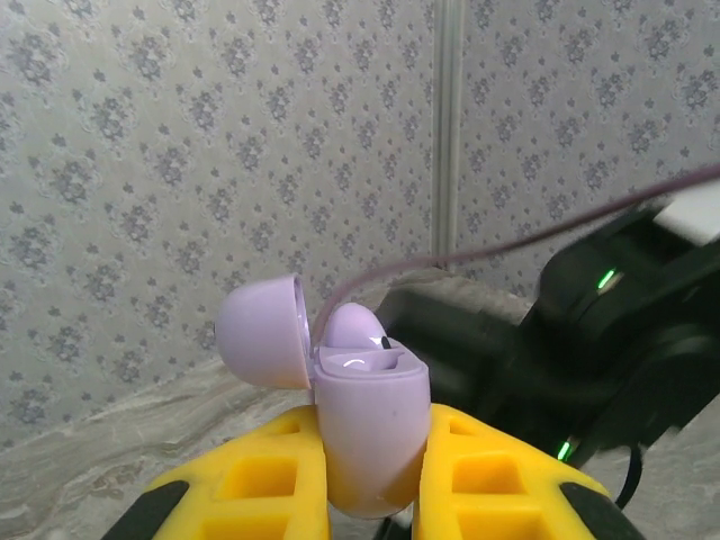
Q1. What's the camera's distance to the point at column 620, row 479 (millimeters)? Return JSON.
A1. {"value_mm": 449}

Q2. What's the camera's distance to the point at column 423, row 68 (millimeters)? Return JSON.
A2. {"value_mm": 843}

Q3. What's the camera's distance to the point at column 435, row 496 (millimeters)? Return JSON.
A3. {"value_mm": 59}

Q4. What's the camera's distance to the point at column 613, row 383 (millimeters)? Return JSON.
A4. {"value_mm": 168}

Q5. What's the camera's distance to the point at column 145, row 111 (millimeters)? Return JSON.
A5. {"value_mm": 546}

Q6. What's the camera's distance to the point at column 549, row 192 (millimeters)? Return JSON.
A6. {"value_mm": 793}

